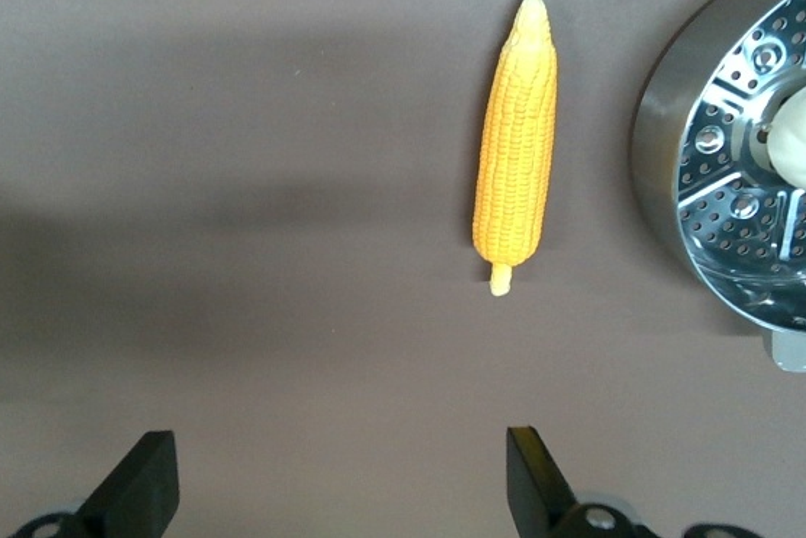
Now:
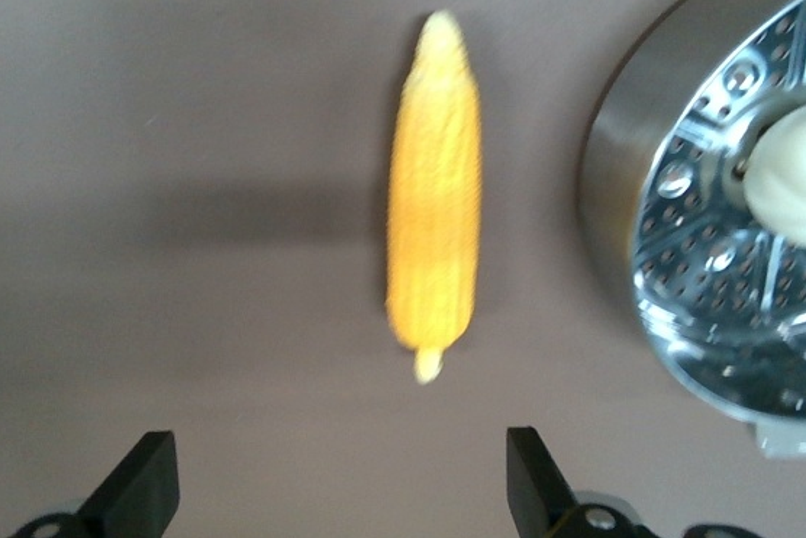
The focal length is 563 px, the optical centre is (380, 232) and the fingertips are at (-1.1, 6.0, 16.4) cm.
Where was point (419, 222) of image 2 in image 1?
[506, 156]
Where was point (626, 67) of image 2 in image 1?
[673, 46]
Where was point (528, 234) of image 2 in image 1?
[588, 183]
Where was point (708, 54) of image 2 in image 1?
[731, 33]
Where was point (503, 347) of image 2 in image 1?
[561, 278]
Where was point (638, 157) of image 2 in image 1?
[676, 117]
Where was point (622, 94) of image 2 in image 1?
[666, 69]
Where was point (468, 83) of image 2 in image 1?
[552, 48]
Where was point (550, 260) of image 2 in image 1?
[604, 205]
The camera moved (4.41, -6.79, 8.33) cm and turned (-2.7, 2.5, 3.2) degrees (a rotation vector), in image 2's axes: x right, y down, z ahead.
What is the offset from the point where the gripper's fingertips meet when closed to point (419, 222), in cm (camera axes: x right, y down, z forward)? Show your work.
Same point in image 1: (506, 156)
Lens distortion: small
With the camera's turn undone = (506, 156) rotated by (2.7, -2.5, -3.2) degrees = (476, 123)
Disparity in y = 123 - 222 = -99 px
Pixels from centre = 123 - 232 = -109 px
Depth = (focal length * move down - pixels from centre * move ahead) / disparity = (563 * (-6.79) - (-109) * 8.33) / (-99) = (-3822.77 - (-907.97)) / (-99) = -2914.8 / (-99) = 29.4 cm
Right of the camera = (x - centre x) * depth / focal length = (419 - 380) * 29.4 / 563 = 2.0 cm
Down from the camera = (y - centre y) * depth / focal length = (222 - 232) * 29.4 / 563 = -0.5 cm
Offset = (right, down, depth) - fingertips = (2.0, -0.5, 29.4) - (-1.1, 6.0, 16.4) = (3.1, -6.5, 13.0) cm
Is that point where the fingertips would close? no
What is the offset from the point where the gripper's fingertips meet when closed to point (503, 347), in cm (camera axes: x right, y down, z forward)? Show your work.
Same point in image 1: (561, 278)
Lens distortion: small
With the camera's turn undone = (561, 278) rotated by (2.7, -2.5, -3.2) degrees = (535, 242)
Disparity in y = 242 - 347 = -105 px
Pixels from centre = 242 - 232 = 10 px
Depth = (focal length * move down - pixels from centre * move ahead) / disparity = (563 * (-6.79) - 10 * 8.33) / (-105) = (-3822.77 - 83.3) / (-105) = -3906.07 / (-105) = 37.2 cm
Right of the camera = (x - centre x) * depth / focal length = (503 - 380) * 37.2 / 563 = 8.1 cm
Down from the camera = (y - centre y) * depth / focal length = (347 - 232) * 37.2 / 563 = 7.6 cm
Offset = (right, down, depth) - fingertips = (8.1, 7.6, 37.2) - (-1.1, 6.0, 16.4) = (9.2, 1.6, 20.8) cm
Is that point where the fingertips would close? no
